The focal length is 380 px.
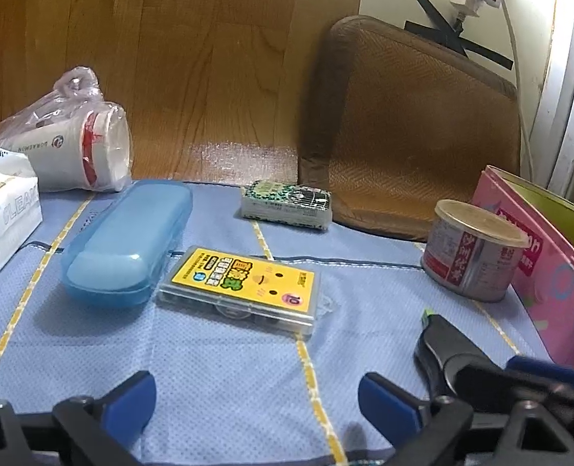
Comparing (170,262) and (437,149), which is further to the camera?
(437,149)

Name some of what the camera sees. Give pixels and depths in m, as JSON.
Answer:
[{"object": "blue cloth", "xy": [232, 377], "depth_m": 0.153}, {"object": "blue case", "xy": [130, 244], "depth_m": 0.184}, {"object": "brown cushion", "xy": [412, 127], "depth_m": 0.460}, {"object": "can", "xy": [472, 250], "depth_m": 0.249}, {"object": "yellow card box", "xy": [247, 290], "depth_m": 0.198}, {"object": "green patterned pack", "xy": [285, 204], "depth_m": 0.311}]

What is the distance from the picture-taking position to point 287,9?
0.396m

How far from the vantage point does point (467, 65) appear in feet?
1.516

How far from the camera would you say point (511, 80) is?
20.59 inches

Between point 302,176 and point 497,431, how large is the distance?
38.6cm

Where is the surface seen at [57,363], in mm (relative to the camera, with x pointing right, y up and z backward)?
(-100, -54, -137)

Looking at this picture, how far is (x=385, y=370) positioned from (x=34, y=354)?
0.168 m

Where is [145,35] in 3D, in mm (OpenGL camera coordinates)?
(-151, 227, -365)

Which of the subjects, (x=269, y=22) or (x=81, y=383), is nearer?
(x=81, y=383)

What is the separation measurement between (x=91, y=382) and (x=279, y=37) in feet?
1.344

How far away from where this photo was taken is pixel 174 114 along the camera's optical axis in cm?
41.6

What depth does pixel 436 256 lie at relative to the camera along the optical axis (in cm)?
27.4

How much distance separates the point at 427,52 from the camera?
0.440 meters

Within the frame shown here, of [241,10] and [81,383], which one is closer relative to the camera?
[81,383]

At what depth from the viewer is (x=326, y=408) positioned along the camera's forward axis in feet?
0.479

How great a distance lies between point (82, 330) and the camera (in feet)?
0.522

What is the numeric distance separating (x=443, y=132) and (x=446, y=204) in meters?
0.227
